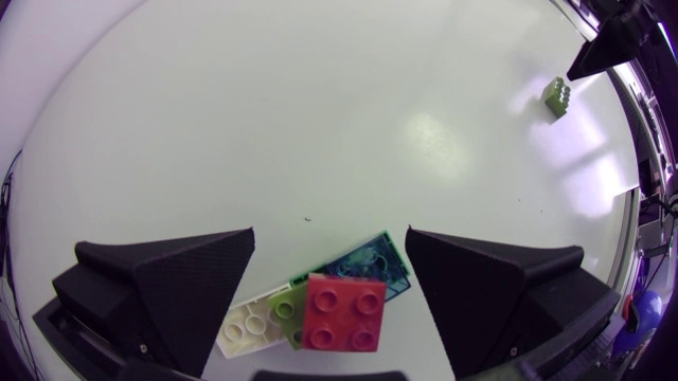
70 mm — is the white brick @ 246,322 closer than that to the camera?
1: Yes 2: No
2: No
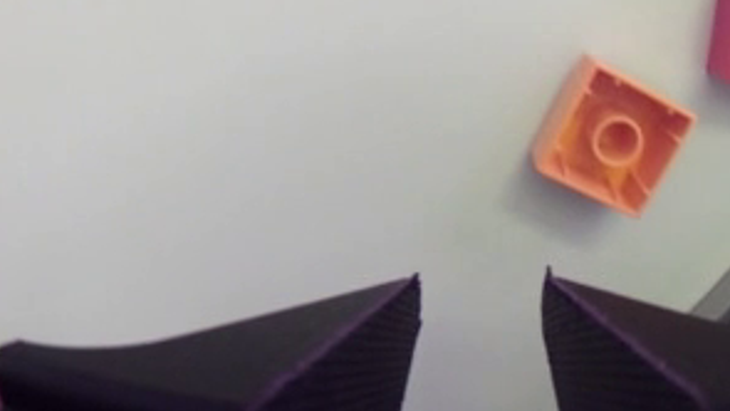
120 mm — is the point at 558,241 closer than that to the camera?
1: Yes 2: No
2: No
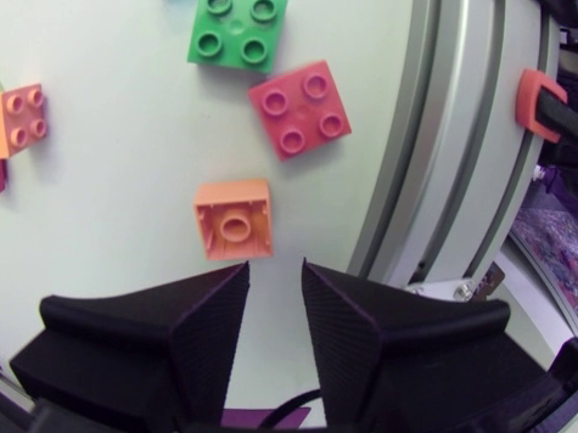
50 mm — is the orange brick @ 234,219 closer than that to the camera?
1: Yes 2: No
2: No
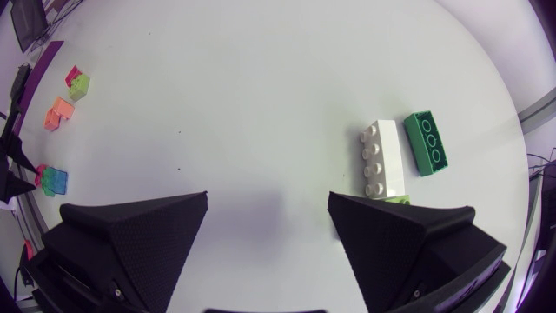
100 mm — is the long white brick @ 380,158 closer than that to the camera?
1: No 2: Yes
1: No
